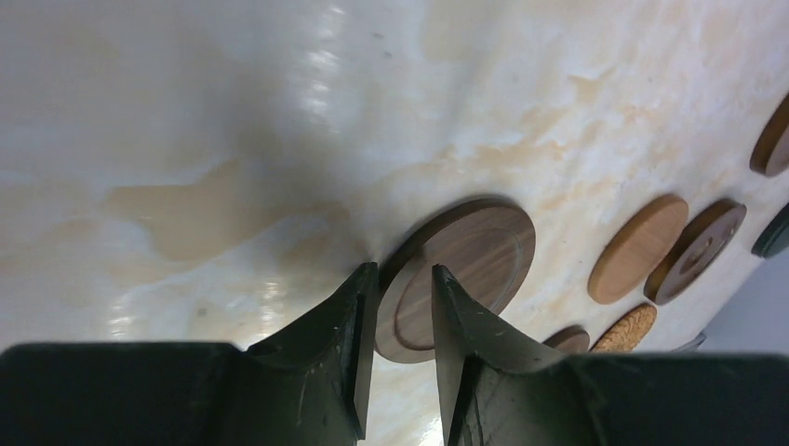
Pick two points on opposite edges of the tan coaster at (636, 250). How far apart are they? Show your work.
Actual span ~ 8.7 cm
Edges: (593, 297), (682, 199)
Apparent span = sqrt((682 - 593)**2 + (297 - 199)**2) = 132 px
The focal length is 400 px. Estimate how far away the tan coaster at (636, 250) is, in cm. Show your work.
Distance = focal length * actual span / apparent span = 400 * 8.7 / 132 = 26.4 cm
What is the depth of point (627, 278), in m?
0.295
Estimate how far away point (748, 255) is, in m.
0.521
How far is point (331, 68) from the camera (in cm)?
10.3
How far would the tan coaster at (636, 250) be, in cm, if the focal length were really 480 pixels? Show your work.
Distance = focal length * actual span / apparent span = 480 * 8.7 / 132 = 31.6 cm
